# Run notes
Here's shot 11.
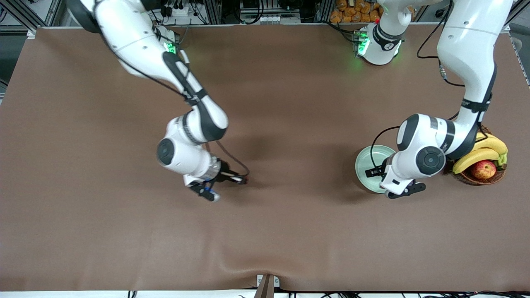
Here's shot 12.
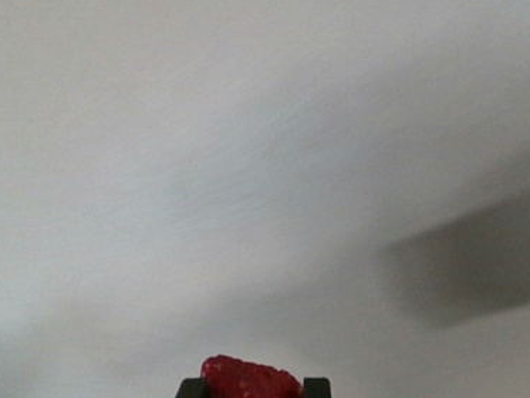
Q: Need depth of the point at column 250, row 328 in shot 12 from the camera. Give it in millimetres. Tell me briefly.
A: About 242 mm.
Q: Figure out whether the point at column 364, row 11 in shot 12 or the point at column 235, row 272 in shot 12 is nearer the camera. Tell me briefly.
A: I'd say the point at column 364, row 11 in shot 12.
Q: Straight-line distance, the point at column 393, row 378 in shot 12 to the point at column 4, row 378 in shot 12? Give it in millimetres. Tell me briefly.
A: I get 265 mm.
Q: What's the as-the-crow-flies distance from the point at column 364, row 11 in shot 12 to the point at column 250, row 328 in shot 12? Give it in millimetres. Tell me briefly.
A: Just about 140 mm.
